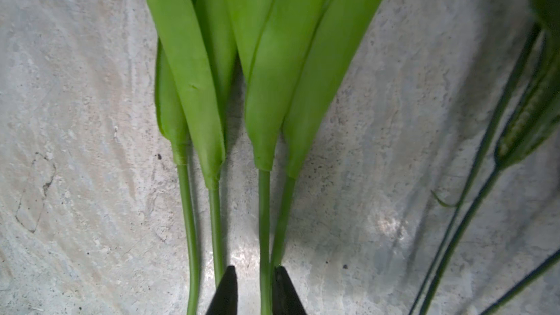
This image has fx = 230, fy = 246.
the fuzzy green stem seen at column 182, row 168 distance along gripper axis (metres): 0.035
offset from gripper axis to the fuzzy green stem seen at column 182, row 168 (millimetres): left 36 and up 29
